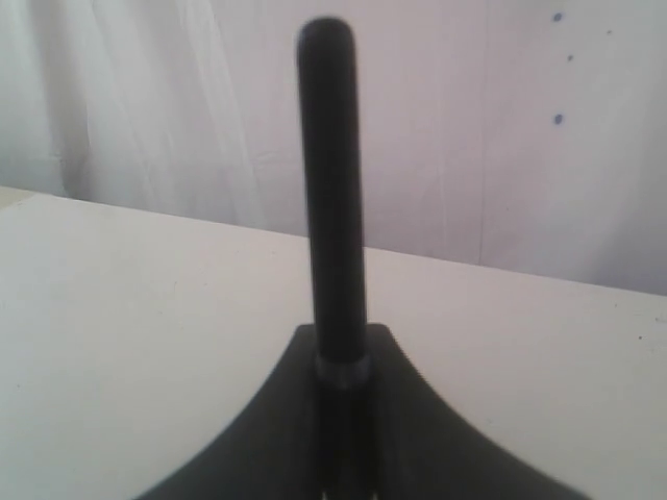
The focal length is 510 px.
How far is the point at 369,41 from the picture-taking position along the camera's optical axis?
631 millimetres

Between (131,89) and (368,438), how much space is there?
0.911 m

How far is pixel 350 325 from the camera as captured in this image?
0.091m

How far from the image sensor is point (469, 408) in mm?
403

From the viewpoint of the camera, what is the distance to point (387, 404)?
8.7cm

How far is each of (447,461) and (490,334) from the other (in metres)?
0.436

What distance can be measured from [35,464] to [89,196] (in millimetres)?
808

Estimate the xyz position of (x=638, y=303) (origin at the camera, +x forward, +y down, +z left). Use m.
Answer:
(0.492, 0.072, -0.290)

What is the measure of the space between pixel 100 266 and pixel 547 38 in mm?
610

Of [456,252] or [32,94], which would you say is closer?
[456,252]

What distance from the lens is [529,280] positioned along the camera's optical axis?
0.547 m

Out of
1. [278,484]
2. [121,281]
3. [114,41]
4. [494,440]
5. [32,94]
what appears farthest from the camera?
[32,94]

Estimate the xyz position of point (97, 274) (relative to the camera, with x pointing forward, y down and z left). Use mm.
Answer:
(675, 60, 307)

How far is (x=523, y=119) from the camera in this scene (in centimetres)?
58.2

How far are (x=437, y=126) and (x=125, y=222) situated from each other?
50.8 cm

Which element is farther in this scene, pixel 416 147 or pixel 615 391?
pixel 416 147

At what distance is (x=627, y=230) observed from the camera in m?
0.573

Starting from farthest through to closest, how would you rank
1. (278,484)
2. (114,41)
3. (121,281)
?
(114,41), (121,281), (278,484)

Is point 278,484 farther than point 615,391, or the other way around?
point 615,391

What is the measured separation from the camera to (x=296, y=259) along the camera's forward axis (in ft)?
2.116

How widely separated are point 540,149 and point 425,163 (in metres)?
0.141

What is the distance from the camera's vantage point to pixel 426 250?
0.731 metres

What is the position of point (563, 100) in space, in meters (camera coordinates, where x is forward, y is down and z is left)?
(0.552, -0.136, -0.246)
